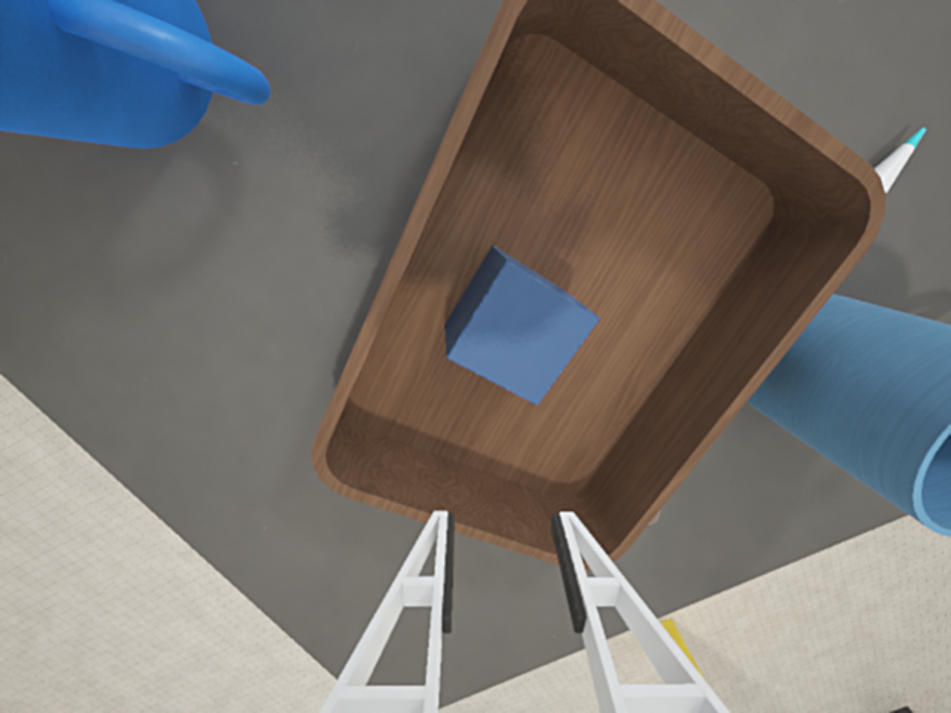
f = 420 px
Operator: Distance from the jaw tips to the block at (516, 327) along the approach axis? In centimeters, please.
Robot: 8.2 centimeters
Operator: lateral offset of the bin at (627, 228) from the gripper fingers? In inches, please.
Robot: 2.7 inches right
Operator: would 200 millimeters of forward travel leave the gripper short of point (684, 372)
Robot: no
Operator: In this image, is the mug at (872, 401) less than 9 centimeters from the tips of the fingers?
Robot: no
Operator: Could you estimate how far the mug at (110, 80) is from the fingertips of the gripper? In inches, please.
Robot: 6.6 inches
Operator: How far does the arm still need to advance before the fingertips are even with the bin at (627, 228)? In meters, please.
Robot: 0.135 meters
